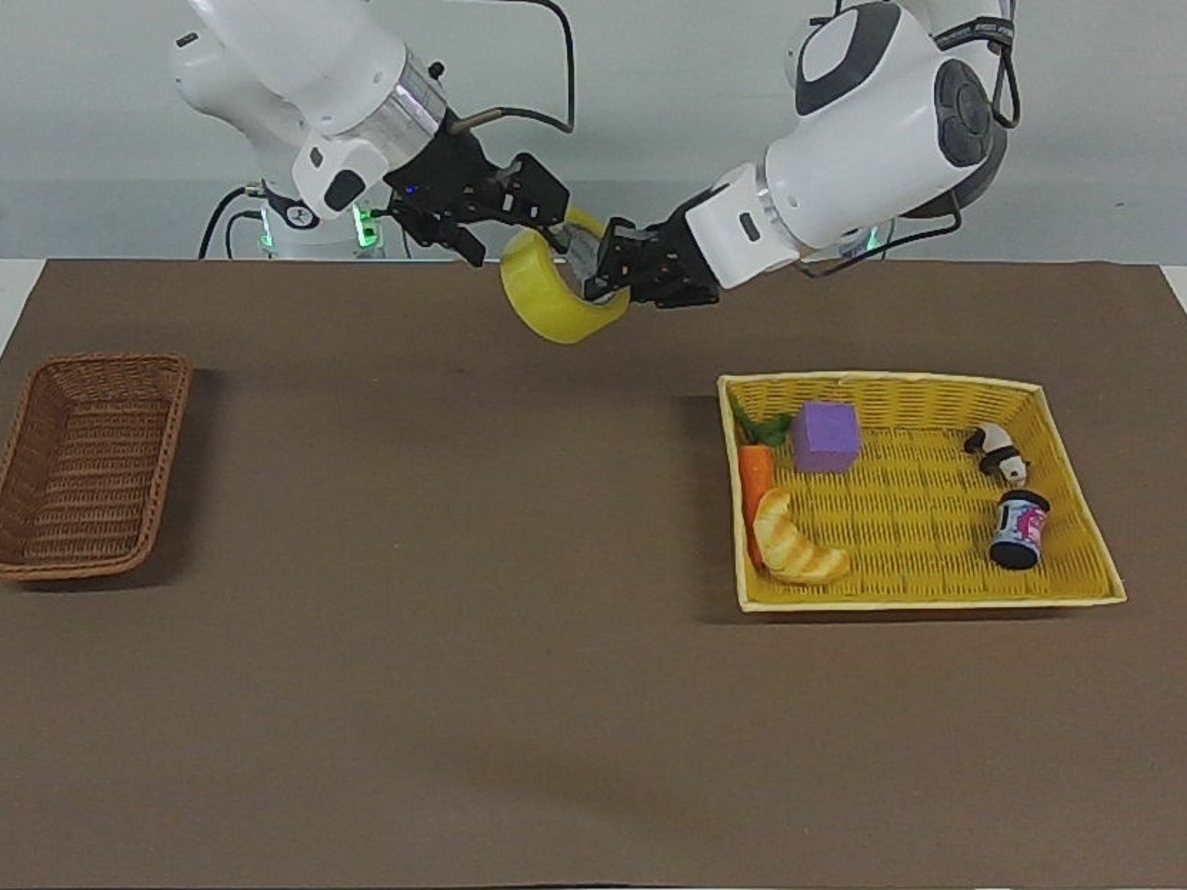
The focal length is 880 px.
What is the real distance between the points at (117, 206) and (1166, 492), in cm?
199.8
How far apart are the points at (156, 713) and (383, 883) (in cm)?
28.4
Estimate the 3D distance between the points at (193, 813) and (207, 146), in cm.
144.3
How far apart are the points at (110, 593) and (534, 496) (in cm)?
47.1
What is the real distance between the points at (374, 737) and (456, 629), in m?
0.134
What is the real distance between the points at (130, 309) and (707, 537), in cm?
82.1
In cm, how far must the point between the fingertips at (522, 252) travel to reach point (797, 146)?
26.2
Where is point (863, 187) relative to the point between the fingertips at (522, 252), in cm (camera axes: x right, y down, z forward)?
23.2, -0.4, -19.9
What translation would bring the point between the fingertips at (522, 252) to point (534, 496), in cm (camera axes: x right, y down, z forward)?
0.6, 23.7, 24.1
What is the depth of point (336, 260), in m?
1.371
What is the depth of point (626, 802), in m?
0.816
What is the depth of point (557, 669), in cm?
89.8
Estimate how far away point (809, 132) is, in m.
0.608
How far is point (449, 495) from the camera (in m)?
1.019
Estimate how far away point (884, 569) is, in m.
0.962
